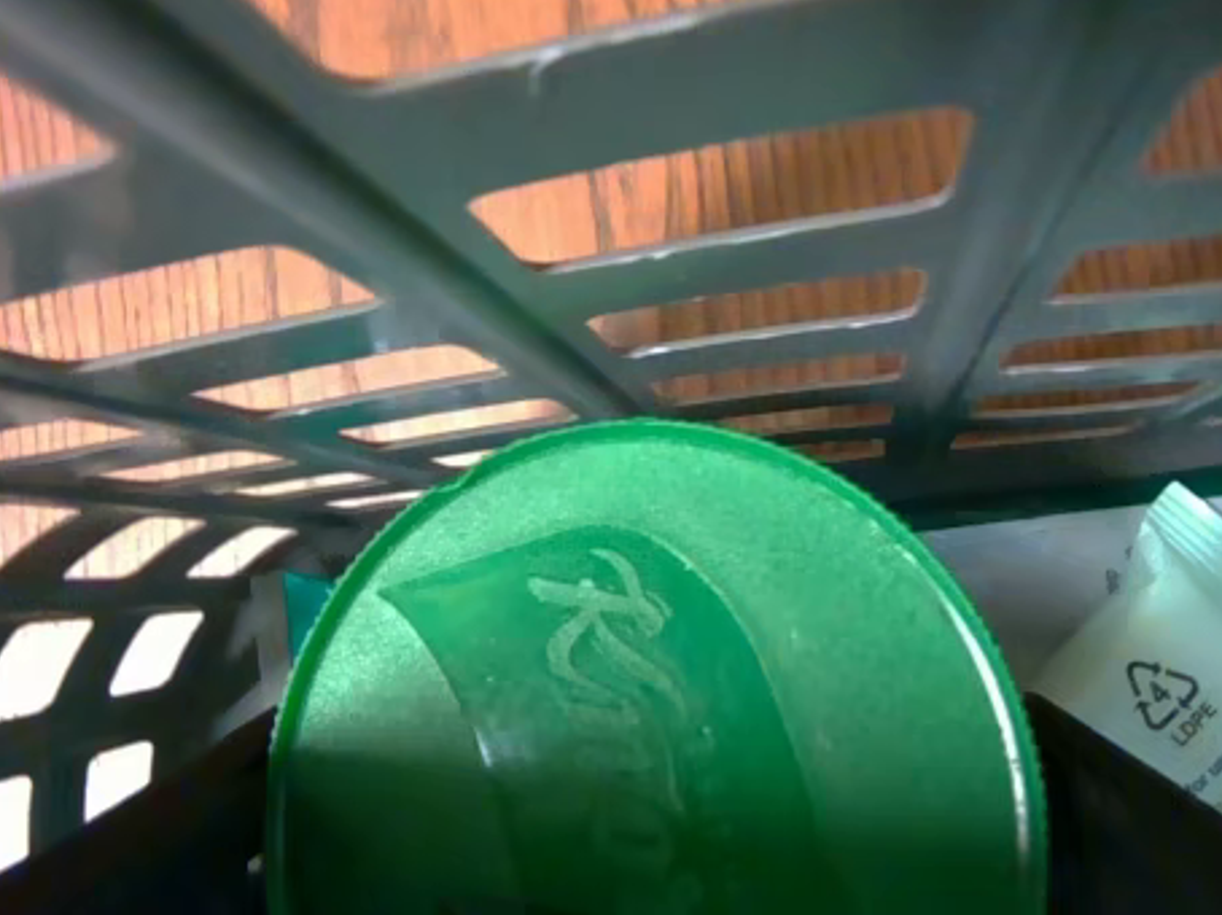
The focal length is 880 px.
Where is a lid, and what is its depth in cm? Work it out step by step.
Position in the image: (650, 706)
Edges: (297, 667), (1002, 667)
Apparent size = 1002 − 297 = 705 px
Real size ≈ 6.2 cm
Depth = focal length × real size / apparent size = 880 × 6.2 / 705 = 7.7 cm
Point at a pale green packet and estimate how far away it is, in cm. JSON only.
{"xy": [1212, 671], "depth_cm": 12.5}
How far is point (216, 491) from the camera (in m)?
0.12
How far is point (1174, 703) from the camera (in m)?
0.12
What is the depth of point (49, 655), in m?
0.13
